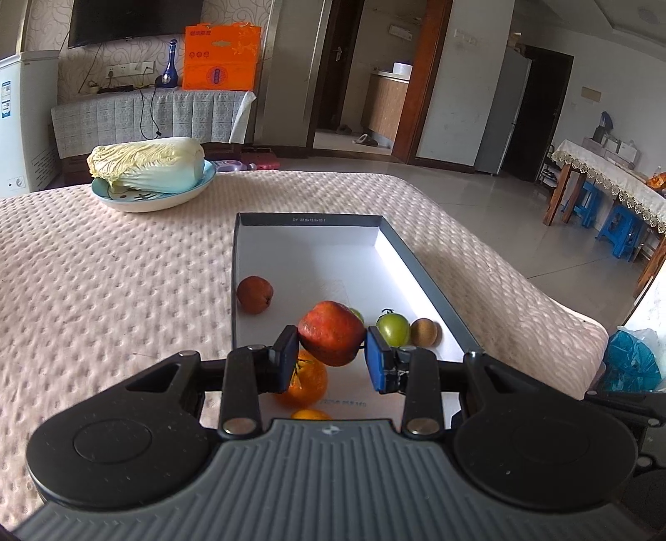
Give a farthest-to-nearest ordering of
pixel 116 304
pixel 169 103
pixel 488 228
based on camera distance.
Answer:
pixel 488 228 > pixel 169 103 > pixel 116 304

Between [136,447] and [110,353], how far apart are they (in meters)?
0.199

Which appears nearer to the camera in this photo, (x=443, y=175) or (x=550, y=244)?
(x=550, y=244)

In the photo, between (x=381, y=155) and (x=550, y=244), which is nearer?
(x=550, y=244)

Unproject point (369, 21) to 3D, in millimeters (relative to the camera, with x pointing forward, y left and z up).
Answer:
(2675, -412, 2644)

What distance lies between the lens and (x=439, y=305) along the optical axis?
25.5cm

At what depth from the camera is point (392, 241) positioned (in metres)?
0.339

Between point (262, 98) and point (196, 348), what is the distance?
2.004 meters

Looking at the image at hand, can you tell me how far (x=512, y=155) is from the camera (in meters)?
3.161

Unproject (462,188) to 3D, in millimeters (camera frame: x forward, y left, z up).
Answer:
(2441, -1107, 616)

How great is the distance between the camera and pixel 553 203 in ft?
6.674

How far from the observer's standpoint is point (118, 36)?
116.4 cm

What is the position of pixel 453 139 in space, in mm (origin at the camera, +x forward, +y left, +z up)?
(2621, -1139, 1144)

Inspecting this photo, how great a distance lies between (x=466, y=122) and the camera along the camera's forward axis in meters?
2.549

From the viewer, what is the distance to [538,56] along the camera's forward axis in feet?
8.048

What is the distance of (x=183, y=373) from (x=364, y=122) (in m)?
3.677

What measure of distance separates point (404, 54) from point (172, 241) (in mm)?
3769

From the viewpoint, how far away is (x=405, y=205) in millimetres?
523

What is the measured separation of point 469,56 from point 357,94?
1425 millimetres

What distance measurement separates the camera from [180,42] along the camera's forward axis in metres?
1.379

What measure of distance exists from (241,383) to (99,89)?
222.4 cm

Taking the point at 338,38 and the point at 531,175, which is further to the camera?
the point at 531,175

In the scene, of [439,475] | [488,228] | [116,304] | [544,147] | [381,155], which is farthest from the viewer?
[544,147]
